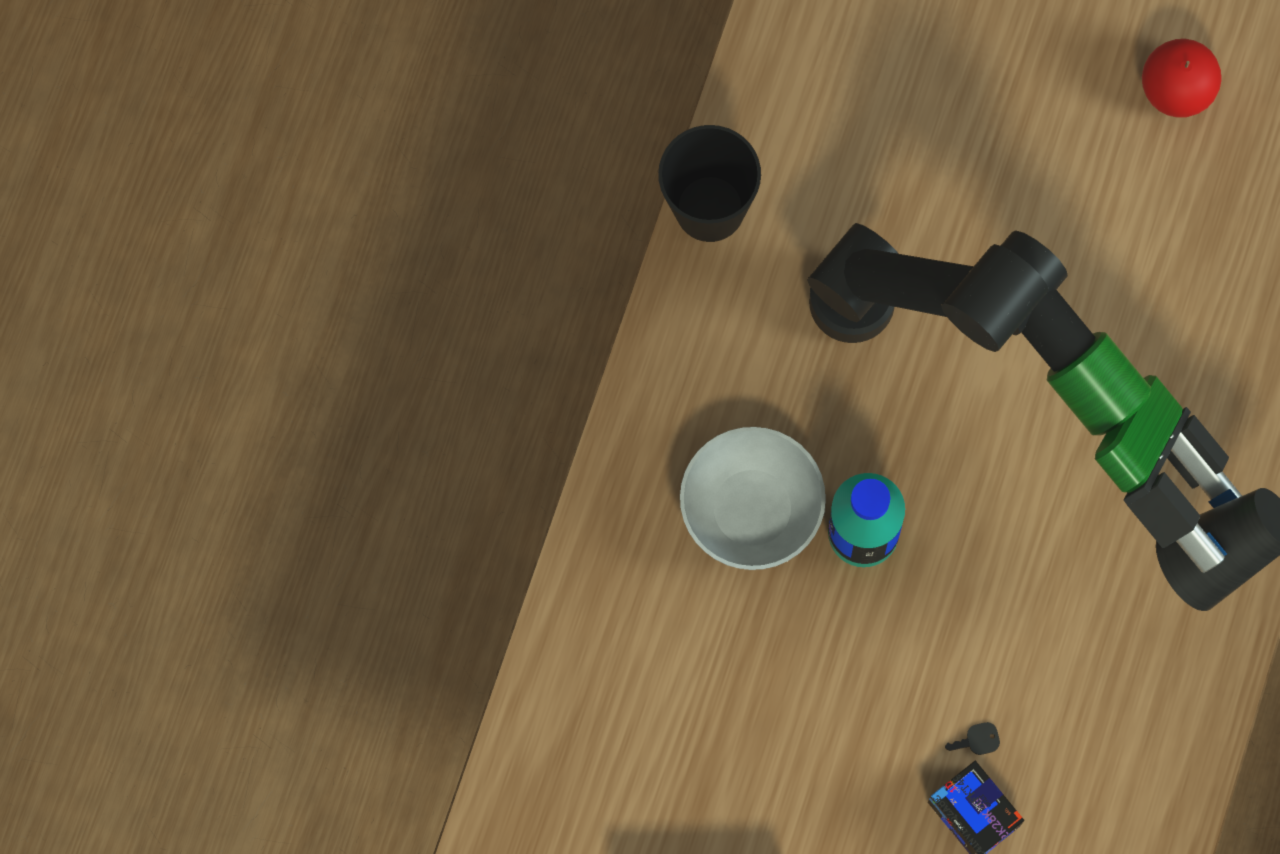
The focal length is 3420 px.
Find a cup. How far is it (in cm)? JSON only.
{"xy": [709, 180], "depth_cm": 282.5}
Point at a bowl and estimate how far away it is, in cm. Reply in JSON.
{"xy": [752, 498], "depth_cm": 276.4}
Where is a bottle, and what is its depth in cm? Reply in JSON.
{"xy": [866, 519], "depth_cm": 263.4}
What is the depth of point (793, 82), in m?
2.846
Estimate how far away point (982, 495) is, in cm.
276.4
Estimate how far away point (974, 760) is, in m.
2.716
